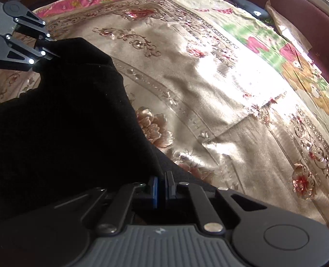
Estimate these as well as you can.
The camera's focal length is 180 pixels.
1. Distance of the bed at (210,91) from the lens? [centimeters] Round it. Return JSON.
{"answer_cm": 40}
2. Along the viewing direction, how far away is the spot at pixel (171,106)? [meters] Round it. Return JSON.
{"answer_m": 0.37}
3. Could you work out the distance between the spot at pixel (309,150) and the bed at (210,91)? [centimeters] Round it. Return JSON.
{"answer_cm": 32}
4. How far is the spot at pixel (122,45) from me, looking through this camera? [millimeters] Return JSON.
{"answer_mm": 426}
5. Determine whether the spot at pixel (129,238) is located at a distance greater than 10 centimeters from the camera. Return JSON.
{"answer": false}
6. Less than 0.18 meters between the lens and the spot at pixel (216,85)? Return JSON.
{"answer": false}
